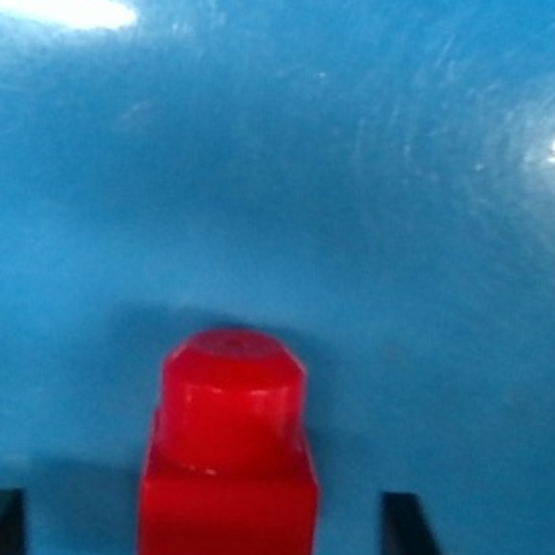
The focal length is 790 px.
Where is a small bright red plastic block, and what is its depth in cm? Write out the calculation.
Pixel: (228, 486)
Edge pixels: (140, 492), (316, 503)
Size in the image = √((316 - 140)² + (503 - 492)²) = 176 px
True size ≈ 3.1 cm
Distance = focal length × true size / size in the image = 790 × 3.1 / 176 = 13.9 cm
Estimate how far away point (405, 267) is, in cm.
16.0
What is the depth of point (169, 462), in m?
0.14
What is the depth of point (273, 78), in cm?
15.0
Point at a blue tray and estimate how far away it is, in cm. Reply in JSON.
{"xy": [468, 76], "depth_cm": 15.2}
